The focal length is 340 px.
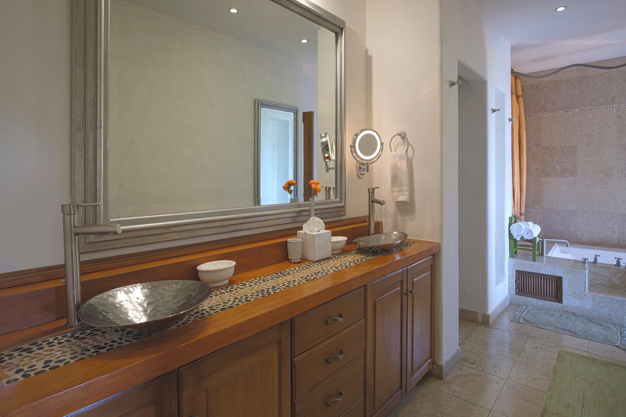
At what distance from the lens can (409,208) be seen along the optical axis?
231 centimetres

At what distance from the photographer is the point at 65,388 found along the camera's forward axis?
0.68 m

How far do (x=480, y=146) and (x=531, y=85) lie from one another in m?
2.33

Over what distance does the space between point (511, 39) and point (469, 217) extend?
1897 mm

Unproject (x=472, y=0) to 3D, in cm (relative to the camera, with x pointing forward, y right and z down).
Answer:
(259, 124, -161)

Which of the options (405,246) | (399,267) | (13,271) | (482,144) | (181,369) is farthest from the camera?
(482,144)

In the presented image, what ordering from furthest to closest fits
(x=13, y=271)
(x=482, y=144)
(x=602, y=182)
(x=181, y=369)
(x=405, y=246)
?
(x=602, y=182)
(x=482, y=144)
(x=405, y=246)
(x=13, y=271)
(x=181, y=369)

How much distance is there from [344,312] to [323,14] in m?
1.73

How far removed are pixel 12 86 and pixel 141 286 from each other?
2.37ft

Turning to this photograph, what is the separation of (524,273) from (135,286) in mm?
3626

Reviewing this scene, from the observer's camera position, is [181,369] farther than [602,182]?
No

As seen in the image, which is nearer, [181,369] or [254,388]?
[181,369]

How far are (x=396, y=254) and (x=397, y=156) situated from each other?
28.4 inches

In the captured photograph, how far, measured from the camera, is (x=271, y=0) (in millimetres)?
1769

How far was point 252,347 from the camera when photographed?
105 cm

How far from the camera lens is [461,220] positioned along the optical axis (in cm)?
311

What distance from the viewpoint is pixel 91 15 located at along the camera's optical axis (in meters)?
1.16

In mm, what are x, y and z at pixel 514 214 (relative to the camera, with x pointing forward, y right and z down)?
(4027, 2416, 76)

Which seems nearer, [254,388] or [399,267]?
[254,388]

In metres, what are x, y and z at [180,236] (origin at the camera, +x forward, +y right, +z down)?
(1.42, -0.56, 0.12)

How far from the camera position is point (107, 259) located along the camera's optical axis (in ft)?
3.97

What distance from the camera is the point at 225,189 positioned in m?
1.60

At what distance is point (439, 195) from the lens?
215cm
